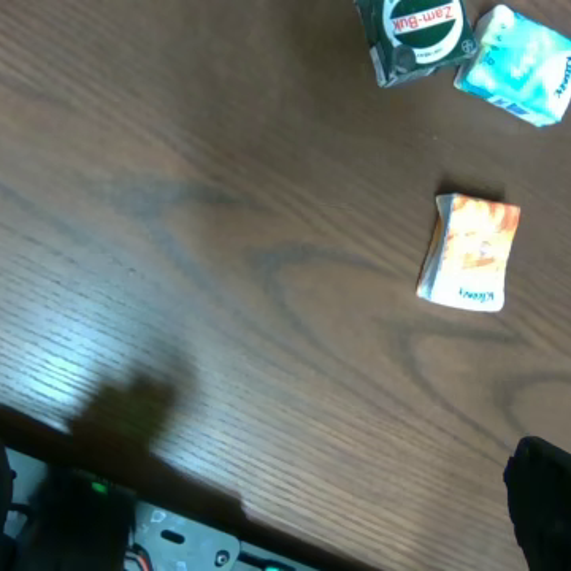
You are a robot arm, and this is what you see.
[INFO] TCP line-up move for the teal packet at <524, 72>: right: 18 cm, up: 5 cm
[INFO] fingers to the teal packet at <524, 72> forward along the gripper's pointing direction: 30 cm
